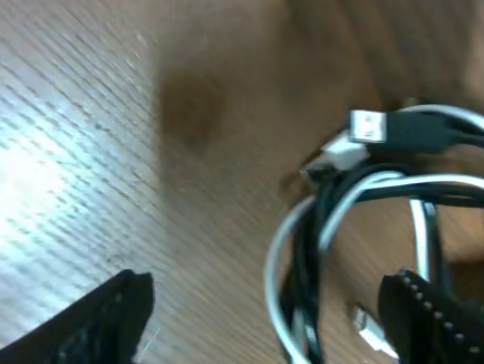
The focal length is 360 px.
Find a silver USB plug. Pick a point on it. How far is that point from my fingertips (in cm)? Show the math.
Where the fingertips would meet: pixel (265, 291), depth ≈ 9.5 cm
Silver USB plug: pixel (367, 126), depth ≈ 14.0 cm
Forward = object depth - fingertip depth = 14.0 - 9.5 = 4.5 cm
Right of the fingertips ≈ 3.9 cm
Down from the fingertips ≈ -4.8 cm
Distance = √(forward² + right² + down²) = √(4.5² + 3.9² + (-4.8)²) = 7.6 cm
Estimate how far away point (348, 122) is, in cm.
14.6
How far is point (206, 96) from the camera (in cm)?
13.3
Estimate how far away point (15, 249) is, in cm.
13.0
